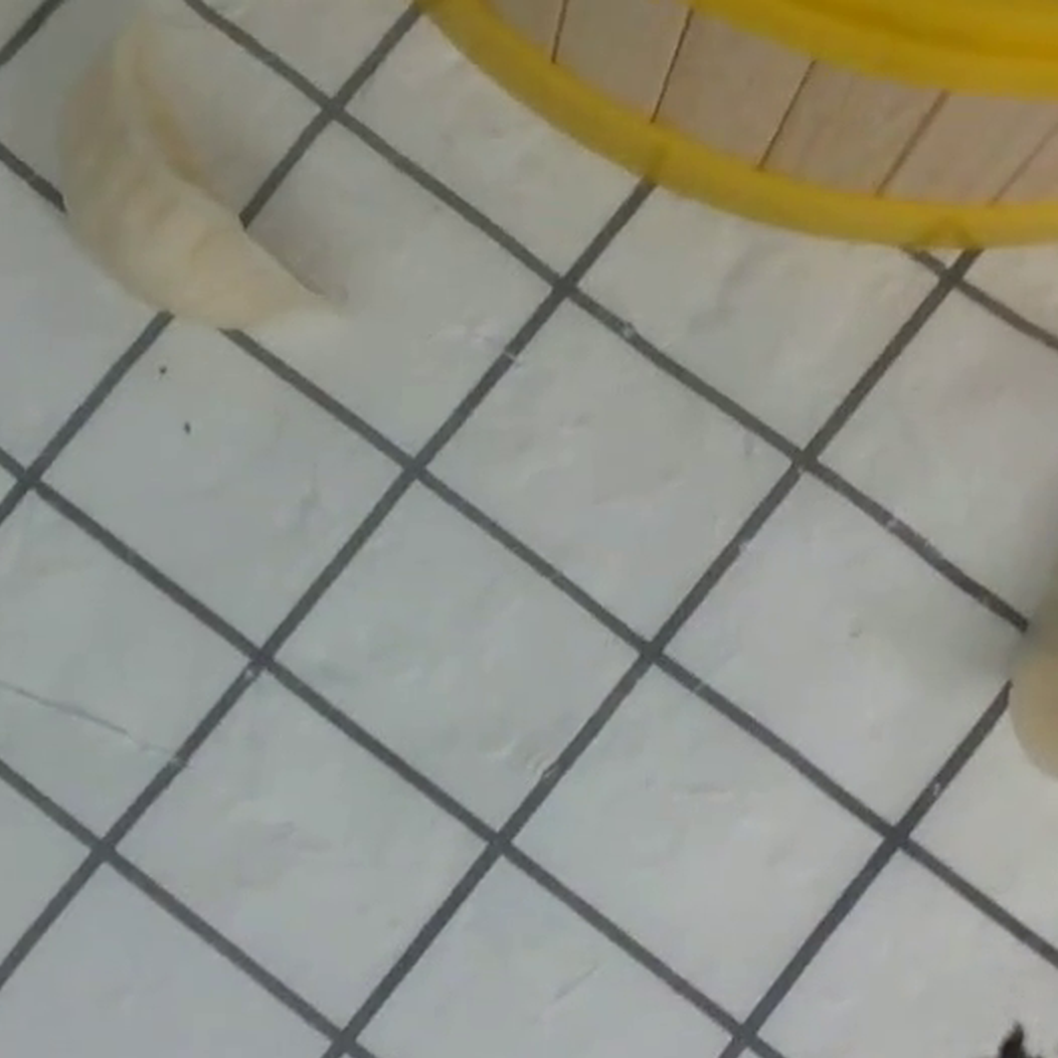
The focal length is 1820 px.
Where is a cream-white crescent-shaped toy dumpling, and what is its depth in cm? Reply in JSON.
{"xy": [157, 228], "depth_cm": 29.0}
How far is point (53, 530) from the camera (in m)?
0.293
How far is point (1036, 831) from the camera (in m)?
0.286
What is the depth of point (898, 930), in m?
0.285
